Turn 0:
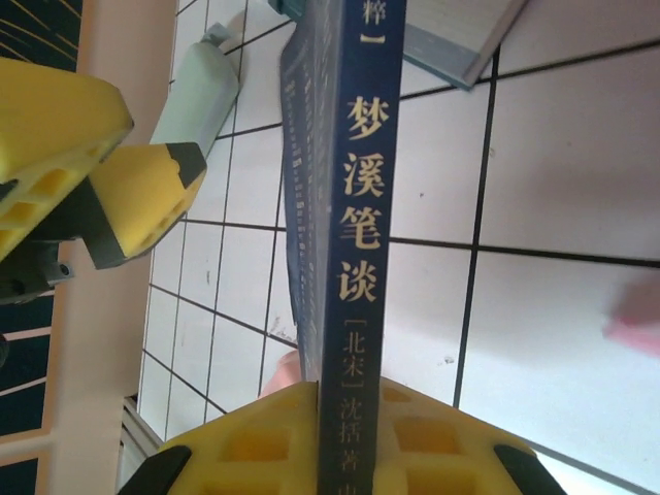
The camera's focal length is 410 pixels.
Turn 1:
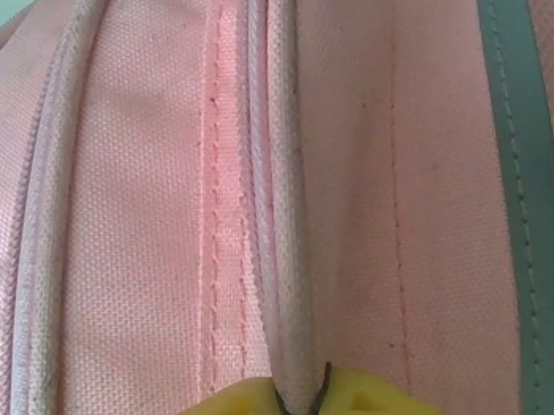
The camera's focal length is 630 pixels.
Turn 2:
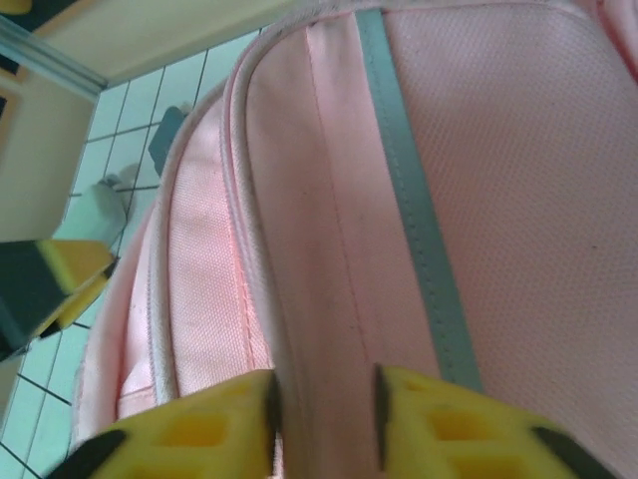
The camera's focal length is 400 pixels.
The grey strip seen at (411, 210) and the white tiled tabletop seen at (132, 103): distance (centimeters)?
64.7
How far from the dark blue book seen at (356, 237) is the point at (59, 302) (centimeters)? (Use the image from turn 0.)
65.3
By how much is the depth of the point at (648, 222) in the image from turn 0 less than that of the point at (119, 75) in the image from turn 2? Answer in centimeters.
50.6
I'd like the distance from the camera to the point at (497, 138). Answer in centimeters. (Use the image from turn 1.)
13.0
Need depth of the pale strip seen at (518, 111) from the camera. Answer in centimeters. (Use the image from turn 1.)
13.1
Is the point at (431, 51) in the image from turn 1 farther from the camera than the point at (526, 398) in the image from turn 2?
Yes
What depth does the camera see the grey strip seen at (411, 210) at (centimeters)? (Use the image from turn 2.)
11.4
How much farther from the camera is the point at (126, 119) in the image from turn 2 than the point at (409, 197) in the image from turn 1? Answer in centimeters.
49.9
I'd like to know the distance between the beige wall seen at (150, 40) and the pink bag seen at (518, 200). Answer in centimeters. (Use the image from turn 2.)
63.5
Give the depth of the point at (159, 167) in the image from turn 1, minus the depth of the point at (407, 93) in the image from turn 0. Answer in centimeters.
-15.6
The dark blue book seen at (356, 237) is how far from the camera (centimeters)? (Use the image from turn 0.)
5.3
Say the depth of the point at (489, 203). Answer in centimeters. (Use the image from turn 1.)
12.7
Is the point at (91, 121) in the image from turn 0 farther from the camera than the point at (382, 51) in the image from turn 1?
No
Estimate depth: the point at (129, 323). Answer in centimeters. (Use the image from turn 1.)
11.8
